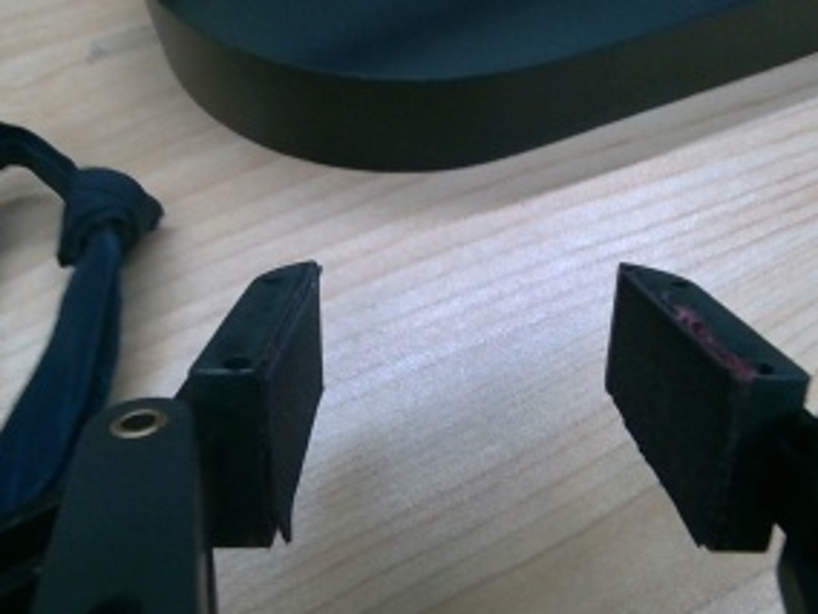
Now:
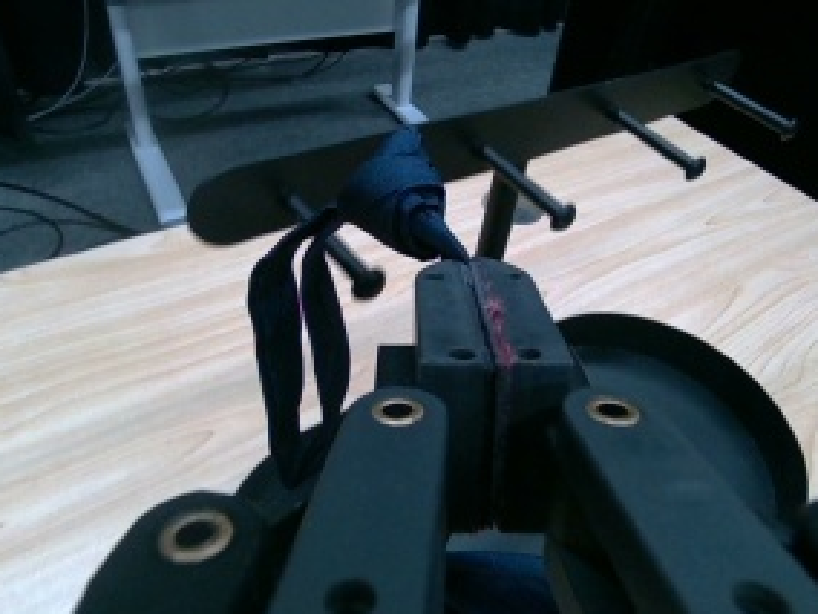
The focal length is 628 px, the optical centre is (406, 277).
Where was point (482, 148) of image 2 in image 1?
moved
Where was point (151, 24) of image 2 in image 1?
out of view
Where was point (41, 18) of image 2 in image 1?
out of view
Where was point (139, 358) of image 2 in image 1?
out of view
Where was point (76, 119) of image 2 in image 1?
out of view
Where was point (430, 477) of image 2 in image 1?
on the gripper
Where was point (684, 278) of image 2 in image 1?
out of view
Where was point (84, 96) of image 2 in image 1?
out of view
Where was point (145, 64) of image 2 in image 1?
out of view
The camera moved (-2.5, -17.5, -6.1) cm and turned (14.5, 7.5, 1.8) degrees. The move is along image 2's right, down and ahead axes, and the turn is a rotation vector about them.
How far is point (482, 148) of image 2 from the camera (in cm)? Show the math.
Same point in image 1: it moved, so can't triangulate
Estimated depth ≈ 19.3 cm
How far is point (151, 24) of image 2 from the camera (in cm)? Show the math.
Same point in image 1: out of view, so can't triangulate
Estimated depth ≈ 145.6 cm
